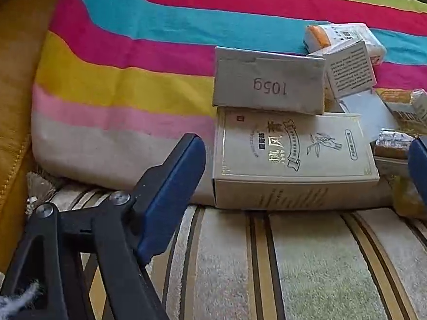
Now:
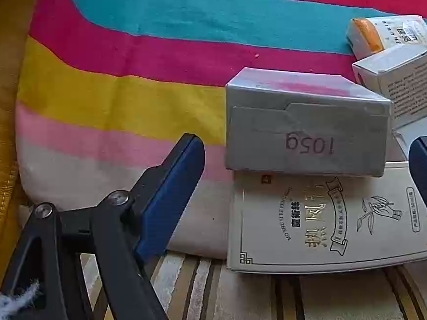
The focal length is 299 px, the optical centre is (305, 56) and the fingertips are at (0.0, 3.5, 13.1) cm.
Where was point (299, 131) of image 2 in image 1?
[263, 77]
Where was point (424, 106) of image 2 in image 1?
[362, 82]
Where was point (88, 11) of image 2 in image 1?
[96, 16]
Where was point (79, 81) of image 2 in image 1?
[89, 70]
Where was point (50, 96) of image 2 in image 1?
[64, 81]
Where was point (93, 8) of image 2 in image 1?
[101, 14]
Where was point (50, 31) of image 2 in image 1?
[66, 29]
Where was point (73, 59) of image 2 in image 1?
[84, 53]
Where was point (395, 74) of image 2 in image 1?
[335, 56]
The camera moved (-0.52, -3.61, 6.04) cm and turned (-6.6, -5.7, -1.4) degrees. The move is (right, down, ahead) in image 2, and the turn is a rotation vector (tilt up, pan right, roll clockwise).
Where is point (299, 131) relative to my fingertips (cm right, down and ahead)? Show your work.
Match in image 1: (263, 77)
Lens distortion: small
Corrected for the turn = (263, 77) rotated by (6.6, 5.7, 1.4) degrees = (293, 42)
Disparity in y = 42 - 131 = -89 px
Pixels from centre = 42 - 56 = -14 px
Depth = (focal length * move down - pixels from centre * move ahead) / disparity = (299 * (-3.61) - (-14) * 6.04) / (-89) = (-1079.39 - (-84.56)) / (-89) = -994.83 / (-89) = 11.2 cm
Right of the camera = (x - centre x) * depth / focal length = (299 - 305) * 11.2 / 299 = -0.2 cm
Down from the camera = (y - centre y) * depth / focal length = (131 - 56) * 11.2 / 299 = 2.8 cm
From the fingertips = (right, down, depth) - fingertips = (-0.2, 2.8, 11.2) - (0.0, 3.5, 13.1) = (-0.2, -0.7, -1.9) cm
Would closing now pinch that exact spot? maybe
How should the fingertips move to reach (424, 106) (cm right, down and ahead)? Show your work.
Match in image 1: (362, 82)
Lens distortion: significant, but it mostly cancels in the depth
Corrected for the turn = (362, 82) rotated by (6.6, 5.7, 1.4) degrees = (393, 49)
Disparity in y = 49 - 106 = -57 px
Pixels from centre = 49 - 56 = -7 px
Depth = (focal length * move down - pixels from centre * move ahead) / disparity = (299 * (-3.61) - (-7) * 6.04) / (-57) = (-1079.39 - (-42.28)) / (-57) = -1037.11 / (-57) = 18.2 cm
Right of the camera ~ 7.8 cm
Down from the camera ~ 3.3 cm
From the fingertips = (right, down, depth) - fingertips = (7.8, 3.3, 18.2) - (0.0, 3.5, 13.1) = (7.8, -0.2, 5.1) cm
Would closing now pinch that exact spot? no
